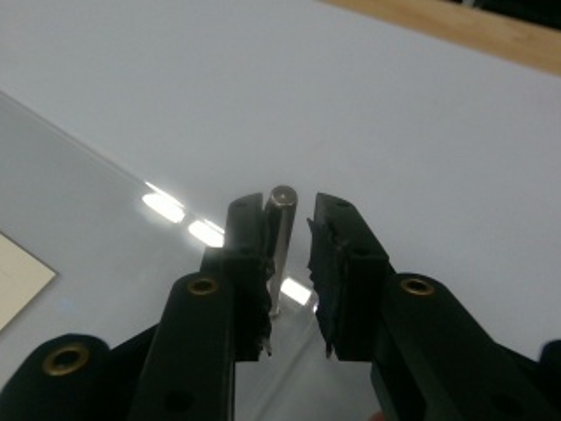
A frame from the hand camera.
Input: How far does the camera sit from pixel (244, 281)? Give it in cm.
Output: Looks like 7.6cm.
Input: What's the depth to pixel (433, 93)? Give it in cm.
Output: Around 21.6cm.
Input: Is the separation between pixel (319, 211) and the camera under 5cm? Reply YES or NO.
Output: NO
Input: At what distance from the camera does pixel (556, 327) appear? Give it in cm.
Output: Pixel (556, 327) sits about 14.2cm away.
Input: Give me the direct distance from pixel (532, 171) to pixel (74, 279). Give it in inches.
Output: About 8.1in, straight-line.
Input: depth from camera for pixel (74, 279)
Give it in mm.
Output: 141mm.
